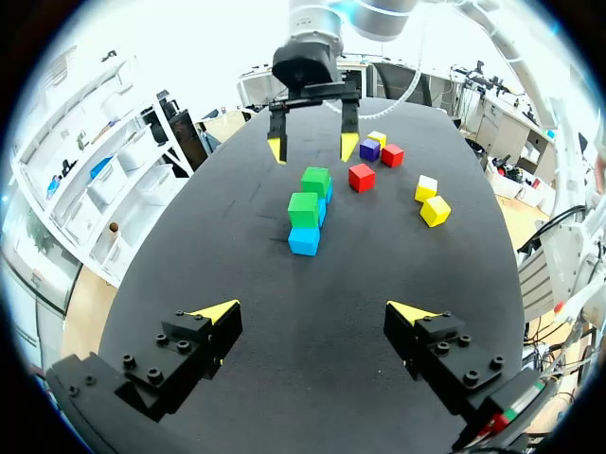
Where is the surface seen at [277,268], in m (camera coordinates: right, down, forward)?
(-0.043, 0.046, 0.244)

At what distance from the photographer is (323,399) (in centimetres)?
14.5

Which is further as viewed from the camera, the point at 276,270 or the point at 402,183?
the point at 402,183

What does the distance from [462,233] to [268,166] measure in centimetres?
37.0

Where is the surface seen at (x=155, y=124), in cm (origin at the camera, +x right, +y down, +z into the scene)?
(-128.2, -87.9, 107.7)

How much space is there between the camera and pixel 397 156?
0.322 metres

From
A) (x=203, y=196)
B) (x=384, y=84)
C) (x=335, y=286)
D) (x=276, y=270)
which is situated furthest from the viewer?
(x=384, y=84)

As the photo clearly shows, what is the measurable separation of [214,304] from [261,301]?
66 mm

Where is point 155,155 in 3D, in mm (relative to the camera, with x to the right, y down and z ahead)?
(-1178, -572, 1080)

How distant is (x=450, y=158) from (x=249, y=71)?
310.5cm

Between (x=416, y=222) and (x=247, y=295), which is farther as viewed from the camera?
(x=416, y=222)

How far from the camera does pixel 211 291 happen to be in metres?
0.231

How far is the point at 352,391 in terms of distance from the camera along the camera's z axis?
0.147m

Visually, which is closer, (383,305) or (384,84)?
(383,305)

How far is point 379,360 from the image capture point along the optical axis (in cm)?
16.3

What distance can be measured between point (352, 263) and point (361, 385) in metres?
0.143

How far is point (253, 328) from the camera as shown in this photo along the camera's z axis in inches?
7.86

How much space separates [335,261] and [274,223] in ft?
0.357

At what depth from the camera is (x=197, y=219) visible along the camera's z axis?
31.7 cm

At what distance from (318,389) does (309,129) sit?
1.729 feet

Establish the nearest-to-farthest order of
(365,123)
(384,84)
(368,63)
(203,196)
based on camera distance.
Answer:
(203,196)
(365,123)
(384,84)
(368,63)

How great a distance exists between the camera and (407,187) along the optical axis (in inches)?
11.95

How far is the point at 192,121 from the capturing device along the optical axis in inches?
58.71
